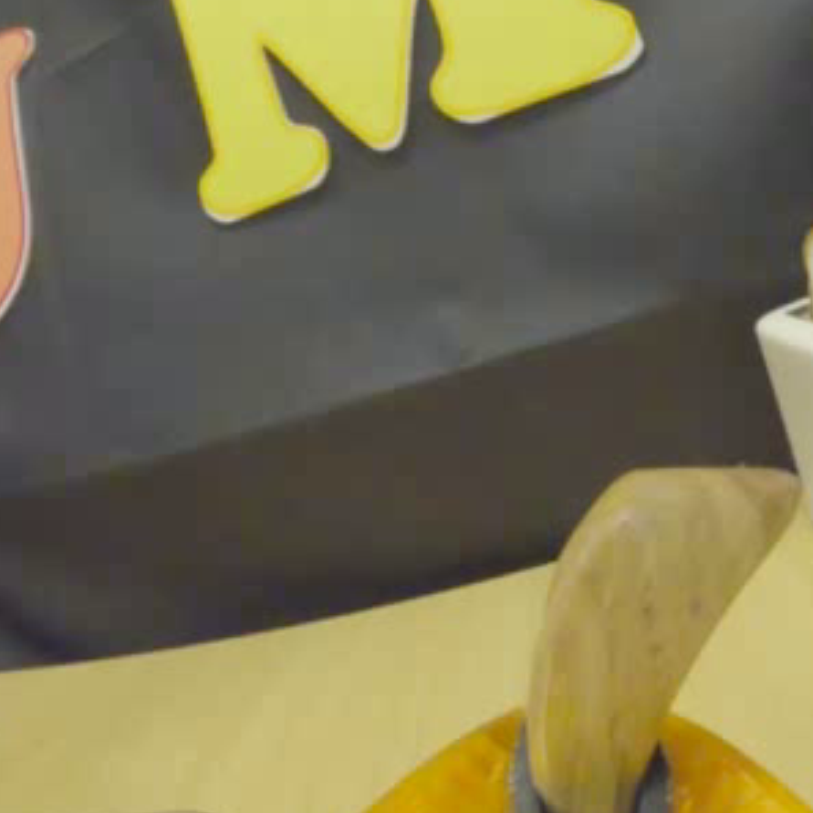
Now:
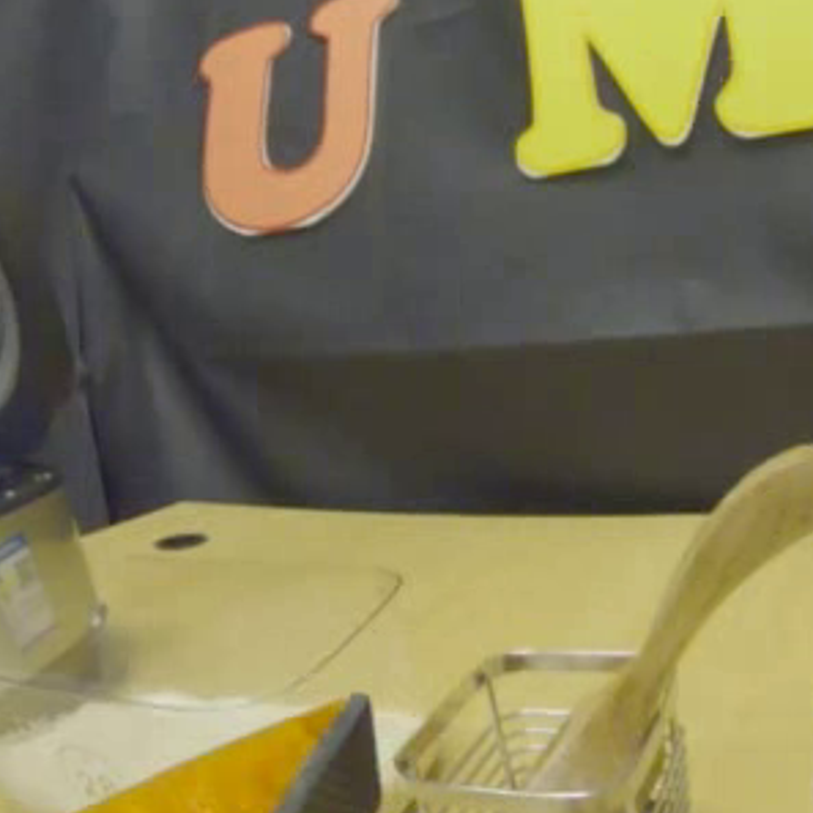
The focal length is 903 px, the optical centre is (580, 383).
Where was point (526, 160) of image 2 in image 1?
[215, 203]
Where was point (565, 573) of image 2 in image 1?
[403, 680]
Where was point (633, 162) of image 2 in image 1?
[343, 180]
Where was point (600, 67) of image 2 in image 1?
[283, 73]
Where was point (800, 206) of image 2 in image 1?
[555, 191]
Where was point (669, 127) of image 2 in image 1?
[378, 128]
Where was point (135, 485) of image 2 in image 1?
out of view
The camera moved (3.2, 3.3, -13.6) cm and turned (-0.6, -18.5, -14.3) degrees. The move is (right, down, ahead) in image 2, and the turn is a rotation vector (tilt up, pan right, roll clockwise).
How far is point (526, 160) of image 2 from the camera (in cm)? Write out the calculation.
In image 1: (215, 203)
Lens distortion: too large to triangulate
Depth: about 81.0 cm
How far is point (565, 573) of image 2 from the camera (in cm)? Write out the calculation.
In image 1: (403, 680)
Lens distortion: too large to triangulate
Depth: about 68.1 cm
